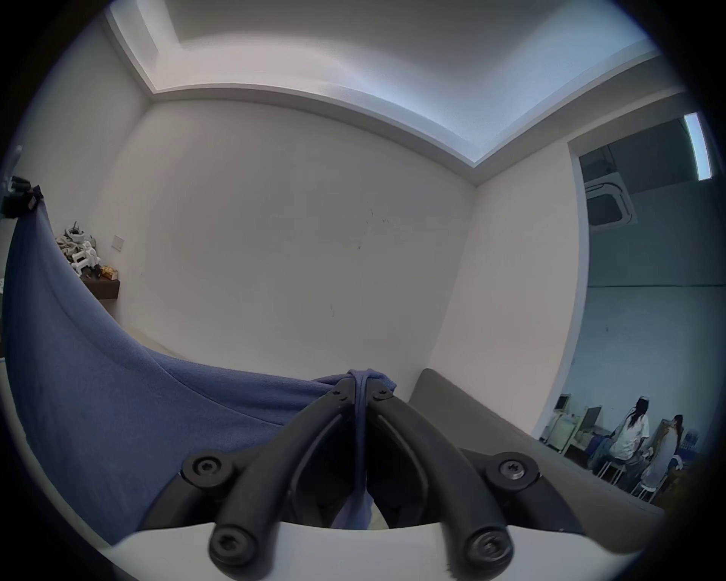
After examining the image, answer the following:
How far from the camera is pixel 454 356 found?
107.3cm

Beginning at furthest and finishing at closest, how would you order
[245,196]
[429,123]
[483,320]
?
[429,123]
[245,196]
[483,320]

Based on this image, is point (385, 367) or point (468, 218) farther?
point (468, 218)

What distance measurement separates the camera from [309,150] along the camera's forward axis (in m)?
1.16

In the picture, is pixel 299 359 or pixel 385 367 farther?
pixel 385 367

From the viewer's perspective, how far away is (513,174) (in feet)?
3.26

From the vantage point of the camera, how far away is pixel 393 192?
4.137 feet

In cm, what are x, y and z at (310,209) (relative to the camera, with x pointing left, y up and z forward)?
(30.6, 47.3, 116.7)

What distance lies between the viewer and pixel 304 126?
1146mm

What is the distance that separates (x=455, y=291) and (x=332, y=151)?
3.946 ft

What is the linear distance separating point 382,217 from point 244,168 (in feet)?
3.11

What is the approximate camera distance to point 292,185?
1.15 meters

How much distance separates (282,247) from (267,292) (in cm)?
27.1

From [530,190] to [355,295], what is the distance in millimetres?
1160

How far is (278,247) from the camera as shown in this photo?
113.5cm

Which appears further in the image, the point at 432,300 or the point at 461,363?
the point at 432,300

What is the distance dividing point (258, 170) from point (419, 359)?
1575 millimetres

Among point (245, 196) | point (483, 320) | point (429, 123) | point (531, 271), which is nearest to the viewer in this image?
point (531, 271)

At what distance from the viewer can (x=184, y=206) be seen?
100.6 centimetres

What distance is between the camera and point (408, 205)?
1279mm

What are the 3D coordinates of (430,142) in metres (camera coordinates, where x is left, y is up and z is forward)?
(-0.447, 0.981, 1.156)

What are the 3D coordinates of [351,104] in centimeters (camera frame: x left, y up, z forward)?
(7.9, 121.4, 105.1)

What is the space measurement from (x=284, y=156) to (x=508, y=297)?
58.70 inches
